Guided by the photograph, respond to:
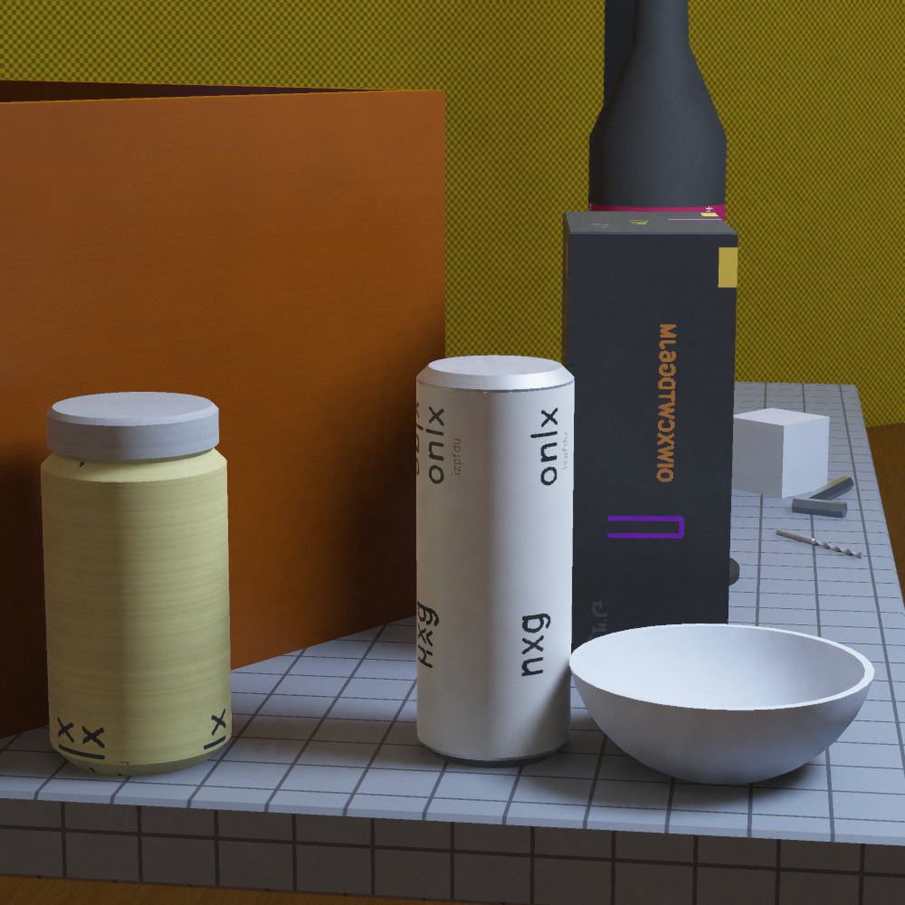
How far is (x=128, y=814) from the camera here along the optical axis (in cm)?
71.3

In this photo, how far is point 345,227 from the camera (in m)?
0.872

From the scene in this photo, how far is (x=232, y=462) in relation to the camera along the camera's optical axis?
0.841 meters

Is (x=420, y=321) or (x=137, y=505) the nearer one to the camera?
(x=137, y=505)

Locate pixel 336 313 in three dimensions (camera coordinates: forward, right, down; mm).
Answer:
(874, -46, -55)

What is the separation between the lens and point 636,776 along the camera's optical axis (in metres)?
0.734

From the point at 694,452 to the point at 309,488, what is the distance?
0.156m

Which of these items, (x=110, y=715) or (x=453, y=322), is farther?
(x=453, y=322)

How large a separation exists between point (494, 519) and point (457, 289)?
3843mm

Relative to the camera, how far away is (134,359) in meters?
0.797

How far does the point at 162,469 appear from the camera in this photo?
2.342 ft

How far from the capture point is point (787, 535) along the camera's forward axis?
107.5cm

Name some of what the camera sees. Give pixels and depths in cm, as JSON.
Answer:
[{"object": "jar", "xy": [136, 582], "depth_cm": 71.5}, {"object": "box", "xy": [650, 416], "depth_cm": 82.7}]

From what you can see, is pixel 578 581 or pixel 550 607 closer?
pixel 550 607

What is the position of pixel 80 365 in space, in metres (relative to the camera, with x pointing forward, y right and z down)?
(0.778, -0.131, -0.031)

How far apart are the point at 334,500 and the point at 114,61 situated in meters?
3.299

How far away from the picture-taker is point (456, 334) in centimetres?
456.4

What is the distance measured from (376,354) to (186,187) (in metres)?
0.126
